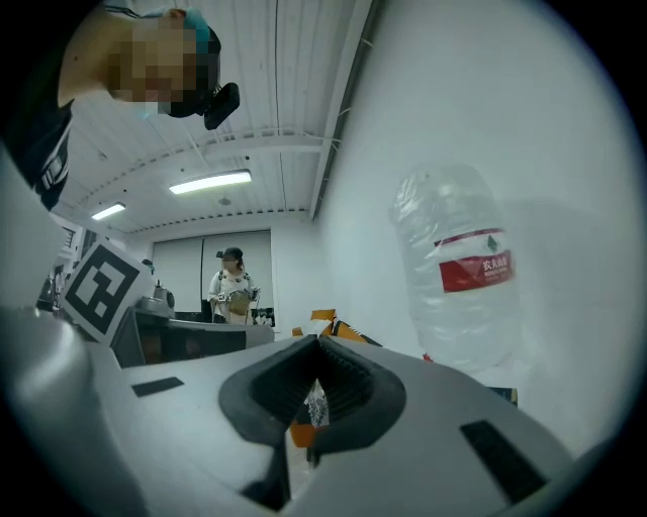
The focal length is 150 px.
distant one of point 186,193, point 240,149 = point 186,193
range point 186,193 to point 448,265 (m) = 3.35
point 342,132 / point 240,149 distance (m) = 1.16
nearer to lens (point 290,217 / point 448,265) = point 448,265
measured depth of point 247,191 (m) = 2.39
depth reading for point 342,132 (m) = 1.39
